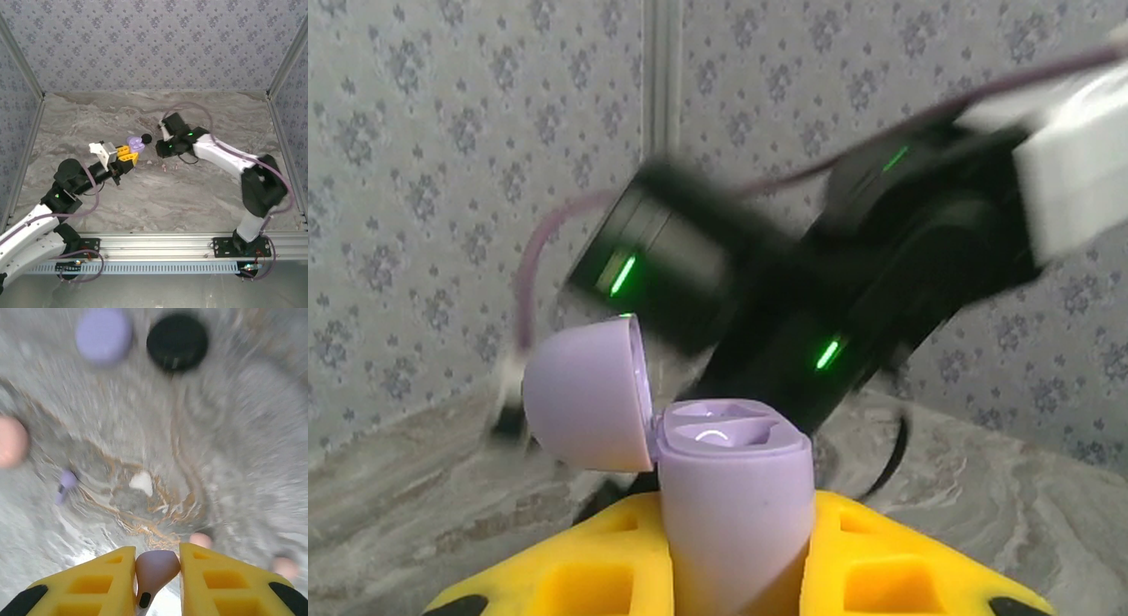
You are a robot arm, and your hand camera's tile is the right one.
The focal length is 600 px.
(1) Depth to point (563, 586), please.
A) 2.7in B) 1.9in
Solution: A
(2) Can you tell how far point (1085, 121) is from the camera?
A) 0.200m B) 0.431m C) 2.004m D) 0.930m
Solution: A
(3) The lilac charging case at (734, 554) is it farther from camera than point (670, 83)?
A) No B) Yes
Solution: A
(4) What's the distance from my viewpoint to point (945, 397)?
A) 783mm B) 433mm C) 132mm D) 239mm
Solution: A
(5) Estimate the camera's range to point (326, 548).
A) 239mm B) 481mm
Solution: B
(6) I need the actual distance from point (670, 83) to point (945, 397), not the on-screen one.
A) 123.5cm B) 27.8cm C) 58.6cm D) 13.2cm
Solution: C
